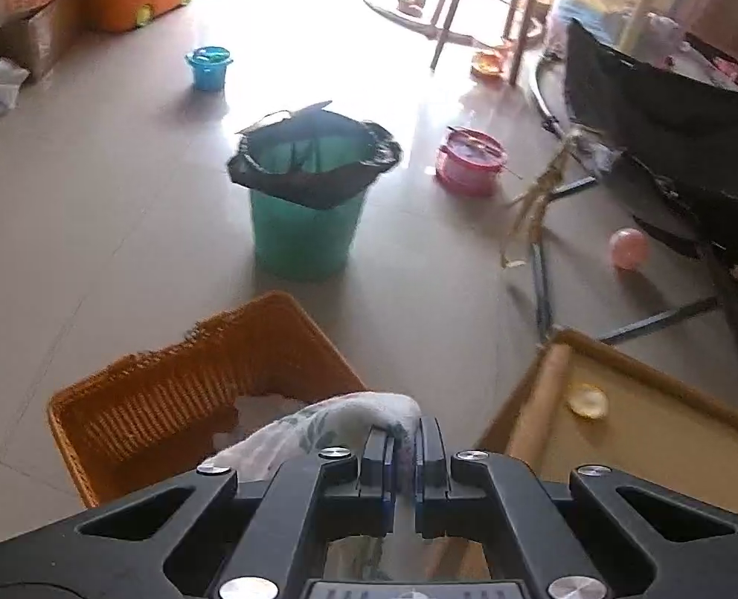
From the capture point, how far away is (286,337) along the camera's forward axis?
83.3cm

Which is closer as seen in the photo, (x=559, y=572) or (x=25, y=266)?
(x=559, y=572)

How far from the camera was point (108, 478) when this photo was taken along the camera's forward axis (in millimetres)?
757

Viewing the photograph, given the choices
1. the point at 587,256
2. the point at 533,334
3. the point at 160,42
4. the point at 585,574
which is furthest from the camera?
the point at 160,42

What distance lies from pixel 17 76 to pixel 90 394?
49.04 inches

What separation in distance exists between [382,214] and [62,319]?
2.387 ft

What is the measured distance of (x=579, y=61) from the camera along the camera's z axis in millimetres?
981

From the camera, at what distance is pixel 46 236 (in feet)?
3.555

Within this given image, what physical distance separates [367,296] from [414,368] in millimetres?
180

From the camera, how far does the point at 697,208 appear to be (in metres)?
0.703

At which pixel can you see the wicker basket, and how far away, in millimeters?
(148, 415), 775 millimeters

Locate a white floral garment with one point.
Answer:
(341, 415)

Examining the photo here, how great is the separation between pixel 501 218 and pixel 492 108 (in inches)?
21.46

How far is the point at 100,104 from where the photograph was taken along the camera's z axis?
1.411 m

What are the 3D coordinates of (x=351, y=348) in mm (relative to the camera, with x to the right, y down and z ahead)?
(-32, 88, 1010)

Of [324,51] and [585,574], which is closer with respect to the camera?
[585,574]

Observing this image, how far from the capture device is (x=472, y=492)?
0.095 meters

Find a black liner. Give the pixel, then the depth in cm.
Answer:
(308, 199), 89.5 cm

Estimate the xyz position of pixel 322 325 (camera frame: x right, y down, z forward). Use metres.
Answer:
(-0.086, 0.047, 1.034)

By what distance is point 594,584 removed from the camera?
0.192 ft
